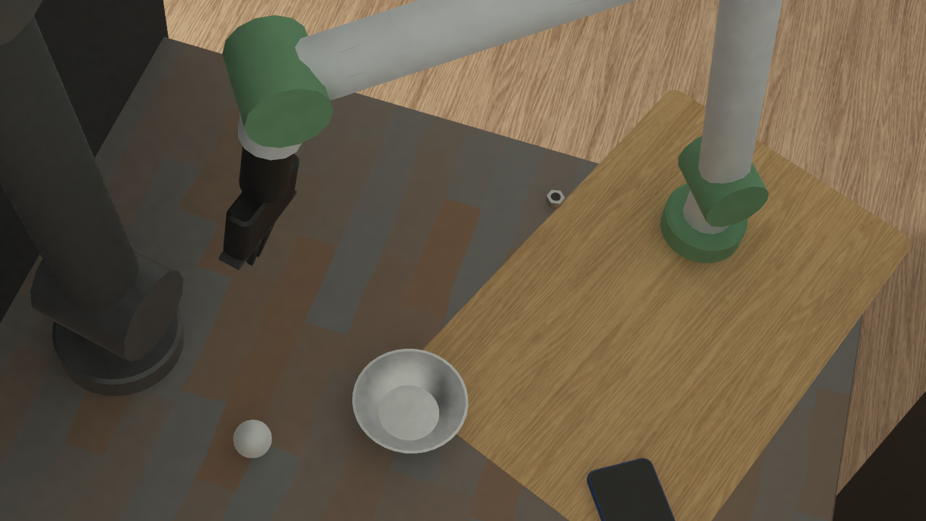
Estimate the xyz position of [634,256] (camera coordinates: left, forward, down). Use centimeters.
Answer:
(-20.3, 157.3, -0.5)

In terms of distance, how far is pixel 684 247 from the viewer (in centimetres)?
156.0

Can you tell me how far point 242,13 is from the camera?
2.70m

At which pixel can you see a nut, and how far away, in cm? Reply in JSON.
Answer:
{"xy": [557, 195], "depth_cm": 160.4}

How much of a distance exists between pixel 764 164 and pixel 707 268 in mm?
183

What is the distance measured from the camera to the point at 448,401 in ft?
4.71

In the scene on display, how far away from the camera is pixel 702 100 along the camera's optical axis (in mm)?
2685

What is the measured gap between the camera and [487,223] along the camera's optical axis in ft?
5.18

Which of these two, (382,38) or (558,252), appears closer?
(382,38)

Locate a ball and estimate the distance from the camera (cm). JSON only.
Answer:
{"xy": [252, 438], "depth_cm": 136.4}

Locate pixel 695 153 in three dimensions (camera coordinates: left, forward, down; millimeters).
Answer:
(-263, 1499, -121)

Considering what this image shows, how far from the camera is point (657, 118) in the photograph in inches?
66.53

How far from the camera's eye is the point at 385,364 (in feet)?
4.72

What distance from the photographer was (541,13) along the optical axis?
1.12m

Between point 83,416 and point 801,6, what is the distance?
6.465ft

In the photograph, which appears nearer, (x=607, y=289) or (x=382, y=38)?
(x=382, y=38)

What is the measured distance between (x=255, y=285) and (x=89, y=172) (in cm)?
40.1

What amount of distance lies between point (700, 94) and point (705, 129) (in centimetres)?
131.2
